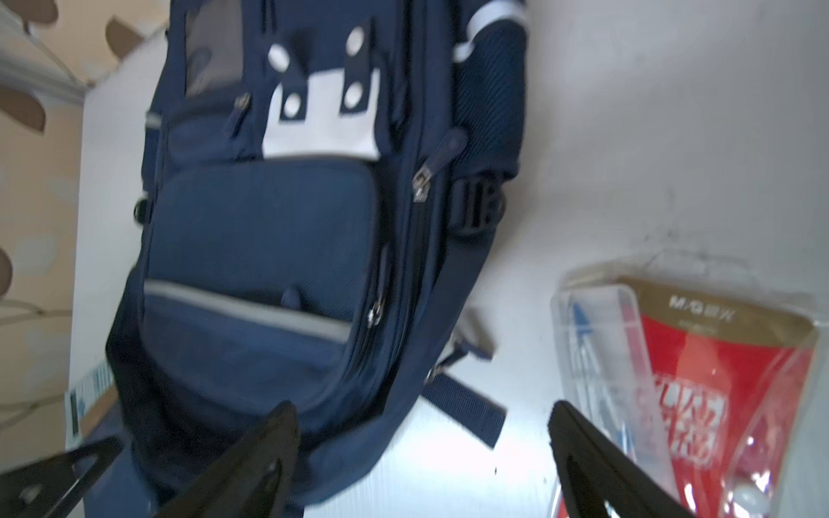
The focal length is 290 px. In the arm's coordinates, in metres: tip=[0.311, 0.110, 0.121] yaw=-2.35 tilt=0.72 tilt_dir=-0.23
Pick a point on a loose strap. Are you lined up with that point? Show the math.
Loose strap: at (466, 412)
Going straight down, the gripper lands at: (486, 355)
Offset right in the image ≈ -0.015 m
Offset up in the image ≈ -0.036 m
Image right, in the arm's axes = (cos(yaw), sin(yaw)) = (cos(-2.35), sin(-2.35)) = (-0.703, -0.711)
Image up, in the arm's axes = (-sin(yaw), cos(yaw)) = (0.711, -0.703)
Move = offset right × image right + offset up × image up = -0.015 × (-0.703, -0.711) + (-0.036) × (0.711, -0.703) = (-0.015, 0.036) m
Target = tip + move = (0.311, 0.110) + (-0.015, 0.036) = (0.296, 0.146) m
Length of the move = √((-0.015)² + 0.036²) = 0.039 m
Lined up (within 0.02 m)? 0.039 ≥ 0.02, so no
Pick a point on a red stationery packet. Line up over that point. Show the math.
Red stationery packet: at (695, 381)
Going straight down, the gripper lands at: (486, 355)
Offset right in the image ≈ 0.106 m
Offset up in the image ≈ -0.003 m
Image right, in the arm's axes = (cos(yaw), sin(yaw)) = (cos(-2.35), sin(-2.35)) = (-0.703, -0.711)
Image up, in the arm's axes = (-sin(yaw), cos(yaw)) = (0.711, -0.703)
Move = offset right × image right + offset up × image up = 0.106 × (-0.703, -0.711) + (-0.003) × (0.711, -0.703) = (-0.077, -0.073) m
Target = tip + move = (0.311, 0.110) + (-0.077, -0.073) = (0.234, 0.037) m
Length of the move = √((-0.077)² + (-0.073)²) = 0.106 m
Lined up before moving (within 0.02 m)? 0.106 ≥ 0.02, so no
